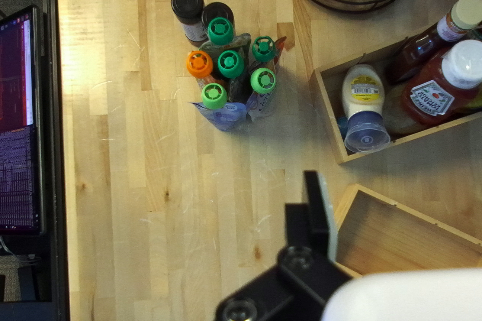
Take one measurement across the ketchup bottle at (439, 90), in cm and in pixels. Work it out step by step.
Physical size ~ 6.9 cm
Edges: (421, 68), (455, 109)
Size in pixels = sqrt((455 - 421)**2 + (109 - 68)**2) = 53 px
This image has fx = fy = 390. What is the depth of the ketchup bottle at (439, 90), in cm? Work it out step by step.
Depth = focal length * physical size / size in pixels = 390 * 6.9 / 53 = 50.8 cm
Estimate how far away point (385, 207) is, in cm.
63.4
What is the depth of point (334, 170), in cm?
64.1
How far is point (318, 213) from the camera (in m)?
0.117
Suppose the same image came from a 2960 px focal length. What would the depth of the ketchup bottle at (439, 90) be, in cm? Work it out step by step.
Depth = focal length * physical size / size in pixels = 2960 * 6.9 / 53 = 385.4 cm
